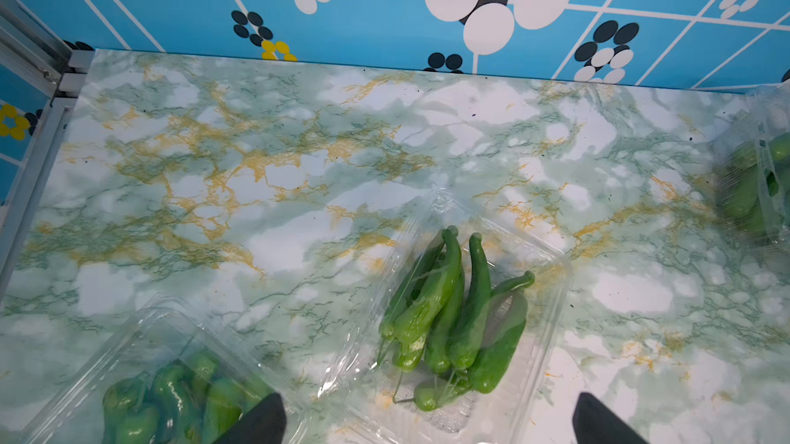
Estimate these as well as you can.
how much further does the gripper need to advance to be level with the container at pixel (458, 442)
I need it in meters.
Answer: 0.087 meters
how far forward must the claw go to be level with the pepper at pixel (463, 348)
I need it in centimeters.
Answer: 9.8 centimeters
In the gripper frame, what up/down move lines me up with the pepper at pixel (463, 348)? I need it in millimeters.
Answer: 75 millimeters down
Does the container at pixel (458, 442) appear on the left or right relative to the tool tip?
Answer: right
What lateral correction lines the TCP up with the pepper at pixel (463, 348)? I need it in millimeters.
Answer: 30 millimeters right
